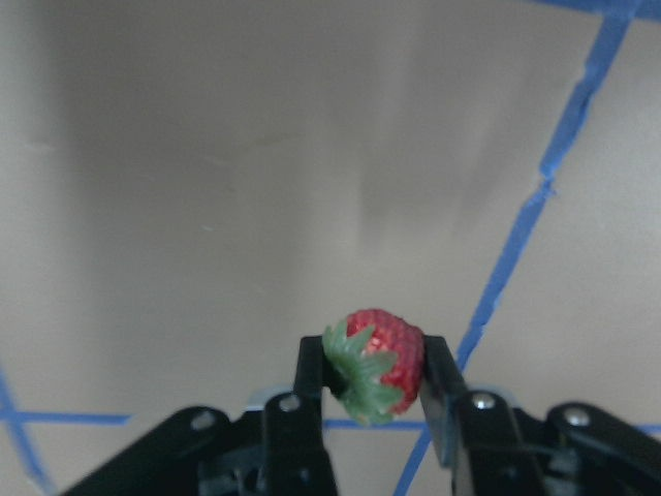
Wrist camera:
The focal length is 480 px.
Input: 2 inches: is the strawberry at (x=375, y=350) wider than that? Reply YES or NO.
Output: NO.
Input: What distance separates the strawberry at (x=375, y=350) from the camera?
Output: 133 millimeters.
